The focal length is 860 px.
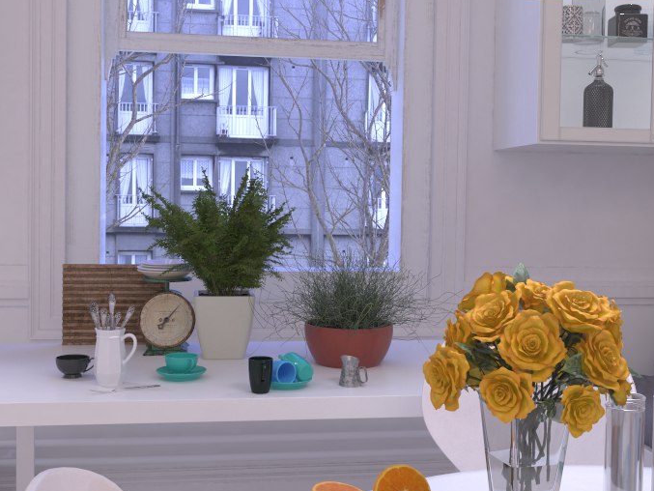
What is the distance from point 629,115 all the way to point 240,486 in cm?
175

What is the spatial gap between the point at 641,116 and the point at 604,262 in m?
0.63

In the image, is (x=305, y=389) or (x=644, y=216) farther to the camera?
(x=644, y=216)

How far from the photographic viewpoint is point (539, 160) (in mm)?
3015

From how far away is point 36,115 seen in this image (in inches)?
108

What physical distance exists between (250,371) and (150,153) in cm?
439

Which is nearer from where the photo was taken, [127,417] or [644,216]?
[127,417]

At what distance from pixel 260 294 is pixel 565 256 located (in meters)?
1.09

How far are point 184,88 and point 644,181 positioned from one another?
3.80 meters

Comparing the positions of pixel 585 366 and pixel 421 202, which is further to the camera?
pixel 421 202

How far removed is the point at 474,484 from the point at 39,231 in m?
1.90

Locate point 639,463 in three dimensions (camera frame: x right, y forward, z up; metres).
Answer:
(0.37, 1.03, -0.26)

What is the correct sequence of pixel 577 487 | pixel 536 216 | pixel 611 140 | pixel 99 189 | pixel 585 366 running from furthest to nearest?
pixel 536 216
pixel 99 189
pixel 611 140
pixel 577 487
pixel 585 366

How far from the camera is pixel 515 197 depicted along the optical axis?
9.87 feet

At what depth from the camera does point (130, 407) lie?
6.04ft

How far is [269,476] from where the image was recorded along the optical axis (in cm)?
291

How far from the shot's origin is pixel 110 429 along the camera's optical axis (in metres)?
2.84

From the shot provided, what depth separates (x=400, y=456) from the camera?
3.00 meters

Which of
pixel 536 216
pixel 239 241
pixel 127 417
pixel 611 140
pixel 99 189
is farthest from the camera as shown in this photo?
pixel 536 216

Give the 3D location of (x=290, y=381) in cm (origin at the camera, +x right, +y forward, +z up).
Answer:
(-8, 198, -31)

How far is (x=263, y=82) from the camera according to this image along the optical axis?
6.16m

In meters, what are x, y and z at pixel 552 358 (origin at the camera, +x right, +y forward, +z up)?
(0.25, 0.97, -0.13)

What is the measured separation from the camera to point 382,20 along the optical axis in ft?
9.97
